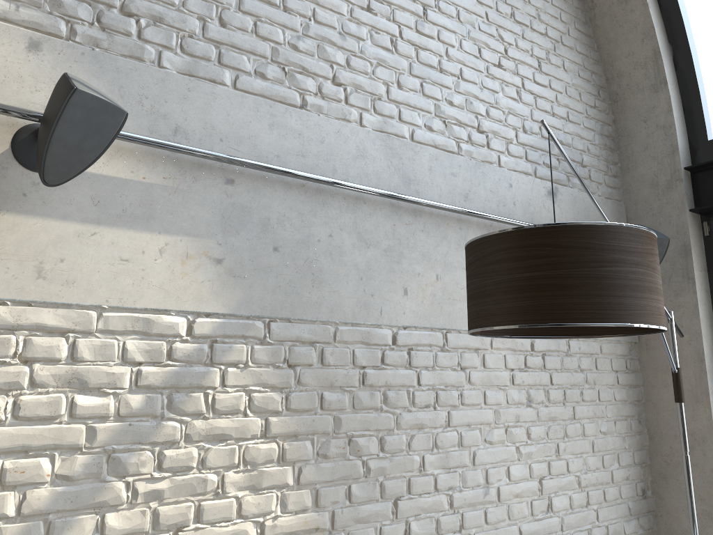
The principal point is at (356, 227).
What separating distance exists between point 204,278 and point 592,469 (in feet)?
6.94

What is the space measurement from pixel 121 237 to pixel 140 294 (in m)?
0.18

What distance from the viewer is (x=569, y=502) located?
2.79 m

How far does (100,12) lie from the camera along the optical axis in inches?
75.8

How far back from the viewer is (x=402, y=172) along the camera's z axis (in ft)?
8.38

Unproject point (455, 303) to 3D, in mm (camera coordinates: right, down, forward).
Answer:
(414, 319, 2591)

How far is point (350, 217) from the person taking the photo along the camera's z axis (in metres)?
2.35

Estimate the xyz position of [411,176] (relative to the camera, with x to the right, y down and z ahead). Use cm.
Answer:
(23, -21, 258)

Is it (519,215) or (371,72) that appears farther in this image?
(519,215)

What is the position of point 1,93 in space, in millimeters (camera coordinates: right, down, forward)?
(-985, -371, 1710)

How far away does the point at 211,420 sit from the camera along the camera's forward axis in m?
1.89

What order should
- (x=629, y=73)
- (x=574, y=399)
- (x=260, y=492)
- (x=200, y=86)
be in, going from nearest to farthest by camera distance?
(x=260, y=492)
(x=200, y=86)
(x=574, y=399)
(x=629, y=73)

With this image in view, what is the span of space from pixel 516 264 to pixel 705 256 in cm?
215

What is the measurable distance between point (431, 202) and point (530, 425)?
1102 millimetres

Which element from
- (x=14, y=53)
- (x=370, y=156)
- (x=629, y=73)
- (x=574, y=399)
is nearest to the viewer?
(x=14, y=53)

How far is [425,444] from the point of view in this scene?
2361mm

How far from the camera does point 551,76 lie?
3348mm

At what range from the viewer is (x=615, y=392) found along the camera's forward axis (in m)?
3.15

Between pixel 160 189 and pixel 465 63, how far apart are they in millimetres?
1649

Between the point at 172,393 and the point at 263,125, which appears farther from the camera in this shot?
the point at 263,125

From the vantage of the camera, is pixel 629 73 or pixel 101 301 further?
pixel 629 73

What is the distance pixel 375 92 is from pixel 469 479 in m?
1.61

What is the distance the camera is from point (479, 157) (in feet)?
9.40
